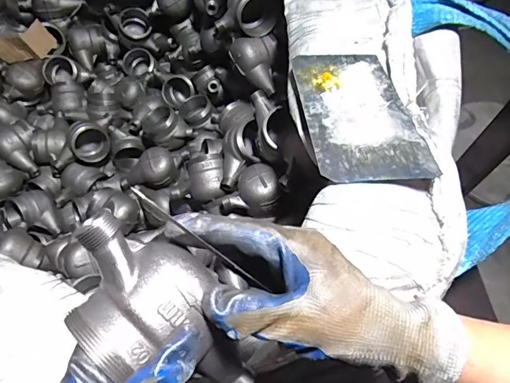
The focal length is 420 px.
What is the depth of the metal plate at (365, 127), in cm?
49.5
